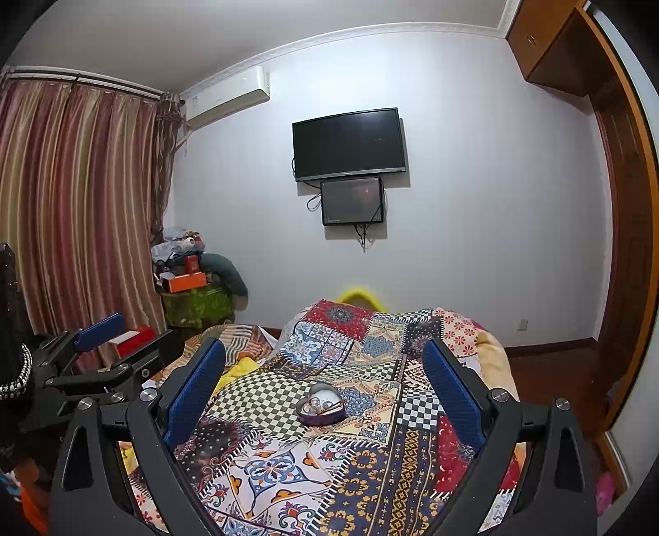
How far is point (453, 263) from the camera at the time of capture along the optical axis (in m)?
1.487

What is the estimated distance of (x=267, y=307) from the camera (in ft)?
6.553

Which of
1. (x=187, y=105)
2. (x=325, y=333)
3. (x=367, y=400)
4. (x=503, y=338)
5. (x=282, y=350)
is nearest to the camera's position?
(x=367, y=400)

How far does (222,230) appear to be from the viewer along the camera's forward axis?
200.0 centimetres

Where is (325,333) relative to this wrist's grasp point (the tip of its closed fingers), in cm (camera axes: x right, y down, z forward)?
(1.7, 17.8, 75.8)

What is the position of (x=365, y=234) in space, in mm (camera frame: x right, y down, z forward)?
(291, -253, 1642)

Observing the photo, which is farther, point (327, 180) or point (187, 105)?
point (187, 105)

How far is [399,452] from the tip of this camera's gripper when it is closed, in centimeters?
35.1

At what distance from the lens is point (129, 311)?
1.545 meters

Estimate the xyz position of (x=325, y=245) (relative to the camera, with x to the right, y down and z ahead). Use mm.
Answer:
(34, -192, 1746)

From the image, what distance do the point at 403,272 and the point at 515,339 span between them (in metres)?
1.024

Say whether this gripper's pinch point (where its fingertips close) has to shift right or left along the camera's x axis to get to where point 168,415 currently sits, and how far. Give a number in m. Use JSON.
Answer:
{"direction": "left", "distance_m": 0.052}

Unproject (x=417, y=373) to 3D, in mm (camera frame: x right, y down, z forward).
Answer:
(261, 273, 620)

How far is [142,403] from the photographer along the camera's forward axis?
0.065 m

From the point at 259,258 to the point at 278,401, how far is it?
1515mm

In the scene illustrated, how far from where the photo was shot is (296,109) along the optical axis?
160.8 cm

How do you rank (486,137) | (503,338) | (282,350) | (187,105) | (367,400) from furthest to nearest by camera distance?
(187,105), (503,338), (486,137), (282,350), (367,400)

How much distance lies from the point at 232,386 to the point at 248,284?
58.78 inches

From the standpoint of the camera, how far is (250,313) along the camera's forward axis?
6.783ft

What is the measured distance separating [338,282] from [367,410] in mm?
1339

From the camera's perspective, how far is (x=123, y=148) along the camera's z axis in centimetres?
145.6

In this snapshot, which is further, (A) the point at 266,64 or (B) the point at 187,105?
(B) the point at 187,105

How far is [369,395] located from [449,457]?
0.807ft

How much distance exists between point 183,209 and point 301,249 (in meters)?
1.277

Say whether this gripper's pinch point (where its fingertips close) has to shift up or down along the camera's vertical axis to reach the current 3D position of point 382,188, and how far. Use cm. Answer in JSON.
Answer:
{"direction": "up", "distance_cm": 56.1}

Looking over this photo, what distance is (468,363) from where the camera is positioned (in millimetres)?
665
